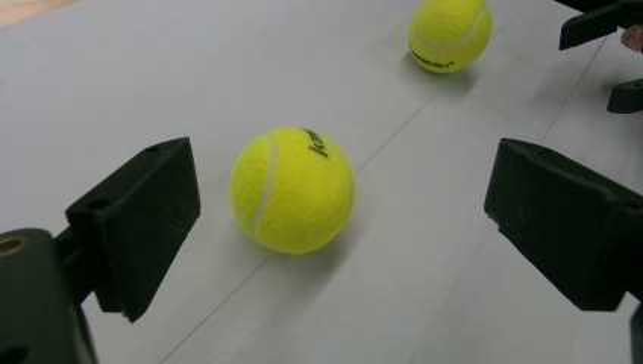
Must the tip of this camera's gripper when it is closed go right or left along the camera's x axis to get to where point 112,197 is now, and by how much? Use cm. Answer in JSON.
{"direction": "left", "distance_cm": 4.6}

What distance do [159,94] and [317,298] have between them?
19.0cm

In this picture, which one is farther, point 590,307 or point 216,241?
point 216,241

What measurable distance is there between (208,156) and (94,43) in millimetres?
159

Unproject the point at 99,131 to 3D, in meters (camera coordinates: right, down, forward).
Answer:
(-0.152, -0.035, 0.223)

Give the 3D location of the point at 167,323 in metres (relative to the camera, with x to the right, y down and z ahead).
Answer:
(-0.077, 0.071, 0.163)

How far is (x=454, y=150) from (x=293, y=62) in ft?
0.500

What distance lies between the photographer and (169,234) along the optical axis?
0.080 m

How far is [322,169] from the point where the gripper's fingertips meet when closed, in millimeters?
44

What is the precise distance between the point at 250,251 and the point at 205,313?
40mm

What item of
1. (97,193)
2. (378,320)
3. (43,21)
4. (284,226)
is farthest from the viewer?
(43,21)

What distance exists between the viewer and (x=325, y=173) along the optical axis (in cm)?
15.2

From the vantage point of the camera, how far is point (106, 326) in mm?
161

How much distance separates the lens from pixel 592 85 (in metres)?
0.324

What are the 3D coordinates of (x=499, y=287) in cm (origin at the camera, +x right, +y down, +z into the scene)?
(10.7, 6.3, 19.7)

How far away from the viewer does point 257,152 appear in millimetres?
154

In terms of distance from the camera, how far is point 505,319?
0.612 feet

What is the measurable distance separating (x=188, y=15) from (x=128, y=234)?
306mm

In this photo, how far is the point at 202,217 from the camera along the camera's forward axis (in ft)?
0.646

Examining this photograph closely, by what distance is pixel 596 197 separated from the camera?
0.064 meters

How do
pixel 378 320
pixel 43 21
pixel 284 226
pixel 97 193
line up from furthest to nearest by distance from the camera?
pixel 43 21 > pixel 378 320 > pixel 284 226 > pixel 97 193

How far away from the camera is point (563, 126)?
0.285 metres

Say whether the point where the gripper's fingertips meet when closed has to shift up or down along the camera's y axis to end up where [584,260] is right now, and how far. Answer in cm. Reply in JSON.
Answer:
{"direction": "down", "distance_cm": 2.1}

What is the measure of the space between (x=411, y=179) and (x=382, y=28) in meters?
0.185

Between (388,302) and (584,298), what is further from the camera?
(388,302)

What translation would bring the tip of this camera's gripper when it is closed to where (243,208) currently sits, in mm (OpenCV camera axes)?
(-41, 17, 46)

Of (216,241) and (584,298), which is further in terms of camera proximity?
(216,241)
